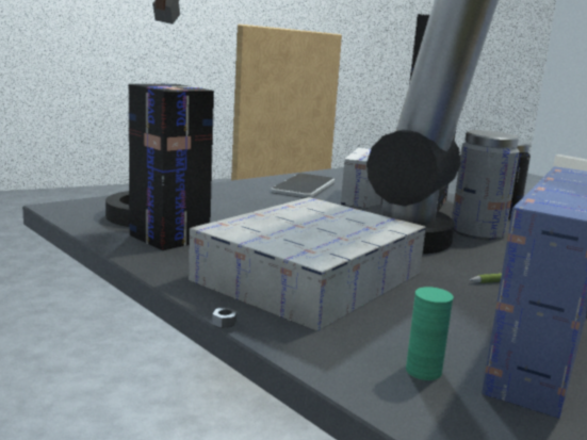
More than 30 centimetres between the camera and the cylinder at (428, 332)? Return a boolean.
True
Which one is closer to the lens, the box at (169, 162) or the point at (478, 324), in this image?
The point at (478, 324).
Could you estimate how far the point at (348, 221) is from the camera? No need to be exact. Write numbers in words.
Sixty-nine centimetres.
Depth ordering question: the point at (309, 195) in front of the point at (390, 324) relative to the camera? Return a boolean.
False
